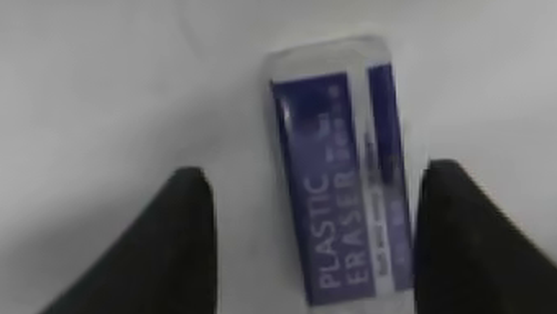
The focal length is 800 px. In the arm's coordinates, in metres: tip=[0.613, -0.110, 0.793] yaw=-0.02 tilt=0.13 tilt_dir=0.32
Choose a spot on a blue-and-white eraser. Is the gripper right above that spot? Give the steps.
Blue-and-white eraser: pixel (339, 181)
Spot straight below the gripper: (312, 196)
Gap right in the picture ≈ 0.005 m
Gap up in the picture ≈ 0.002 m
Picture right, in the arm's axes = (cos(yaw), sin(yaw)) = (cos(-0.02), sin(-0.02)) = (1.000, -0.020)
Picture up, in the arm's axes = (-sin(yaw), cos(yaw)) = (0.020, 1.000)
Move = gap right × picture right + gap up × picture up = 0.005 × (1.000, -0.020) + 0.002 × (0.020, 1.000) = (0.005, 0.002) m
New position = tip + move = (0.613, -0.110) + (0.005, 0.002) = (0.618, -0.108) m
Length of the move = √(0.005² + 0.002²) = 0.005 m
Lined up (within 0.02 m)? 0.005 < 0.02, so yes
